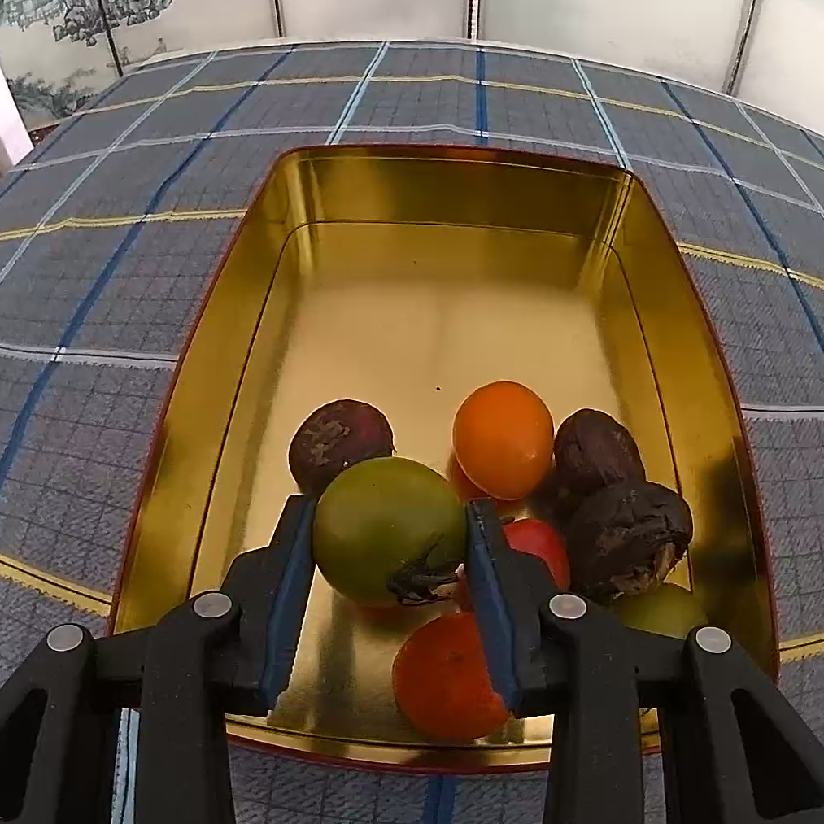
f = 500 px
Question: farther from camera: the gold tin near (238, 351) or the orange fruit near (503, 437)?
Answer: The gold tin.

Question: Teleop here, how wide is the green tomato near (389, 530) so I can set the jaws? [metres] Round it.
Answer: 0.04 metres.

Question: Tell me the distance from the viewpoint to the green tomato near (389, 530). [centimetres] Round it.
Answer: 10 centimetres.

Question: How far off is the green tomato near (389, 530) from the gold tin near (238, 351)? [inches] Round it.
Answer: 5 inches.

